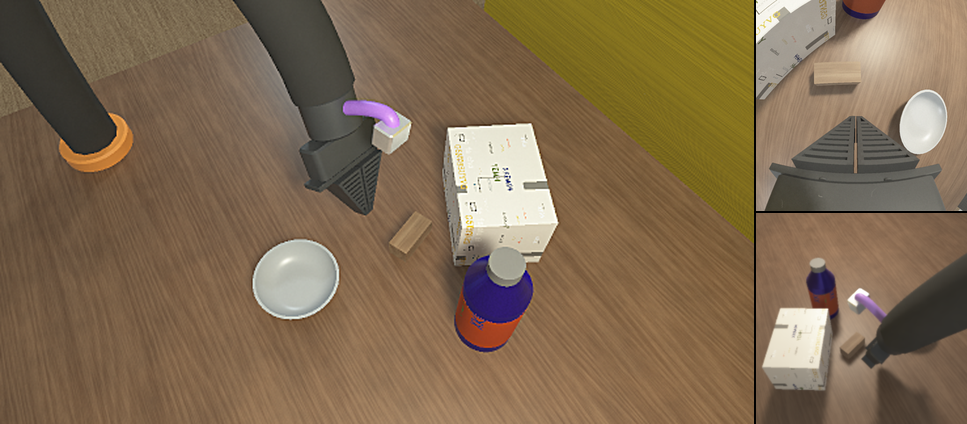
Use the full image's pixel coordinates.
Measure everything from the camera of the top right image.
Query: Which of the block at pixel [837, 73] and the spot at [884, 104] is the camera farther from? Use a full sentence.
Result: Comparing how far the block at pixel [837, 73] and the spot at [884, 104] are from the camera, the farther is the spot at [884, 104].
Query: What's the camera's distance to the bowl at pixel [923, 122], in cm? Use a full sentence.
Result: In this image, the depth of the bowl at pixel [923, 122] is roughly 17.5 centimetres.
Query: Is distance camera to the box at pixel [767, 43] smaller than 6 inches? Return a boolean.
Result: true
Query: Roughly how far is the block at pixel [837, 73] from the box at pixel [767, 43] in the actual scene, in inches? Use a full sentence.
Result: Measured in 3D, the distance from the block at pixel [837, 73] to the box at pixel [767, 43] is 3.1 inches.
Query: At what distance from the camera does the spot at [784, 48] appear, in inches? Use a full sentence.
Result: The spot at [784, 48] has a depth from the camera of 3.4 inches.
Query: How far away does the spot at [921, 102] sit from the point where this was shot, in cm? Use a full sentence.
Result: In camera coordinates, the spot at [921, 102] has a depth of 17.1 centimetres.
